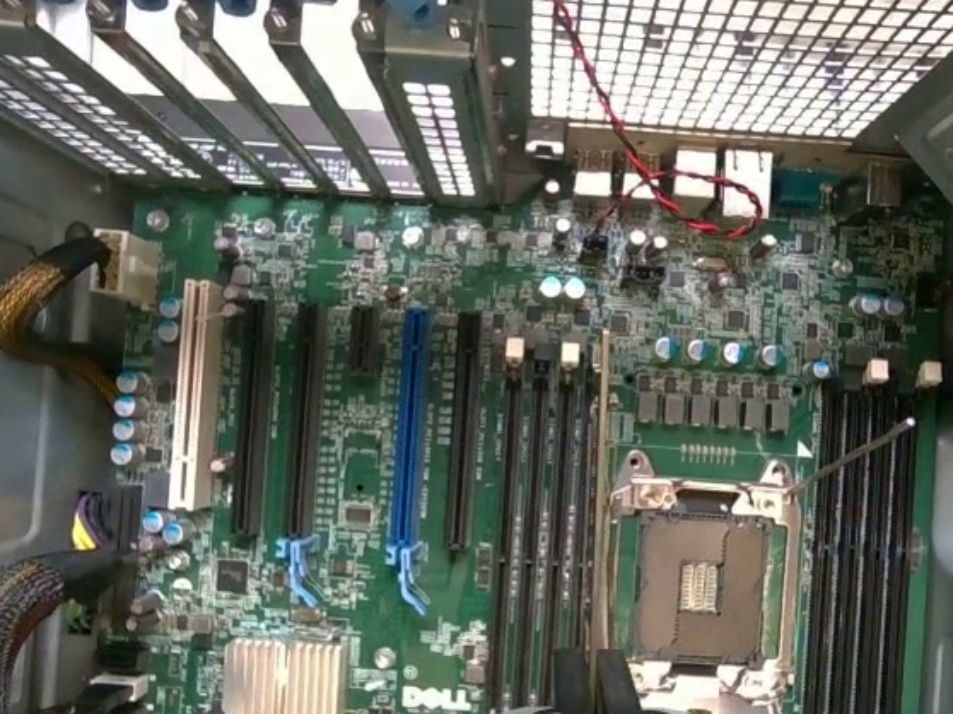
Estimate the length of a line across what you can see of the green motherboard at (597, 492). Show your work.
Actual span ≈ 30.9 cm
Edges: (144, 489), (929, 495)
Span in the image = sqrt((929 - 144)^2 + (495 - 489)^2) = 785 px
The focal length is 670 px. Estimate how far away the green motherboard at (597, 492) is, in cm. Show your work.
Depth = focal length * actual span / span in the image = 670 * 30.9 / 785 = 26.4 cm
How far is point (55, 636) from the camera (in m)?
0.25
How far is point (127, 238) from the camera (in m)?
0.24
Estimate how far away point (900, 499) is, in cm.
26.0
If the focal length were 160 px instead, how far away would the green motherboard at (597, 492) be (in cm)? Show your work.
Depth = focal length * actual span / span in the image = 160 * 30.9 / 785 = 6.3 cm
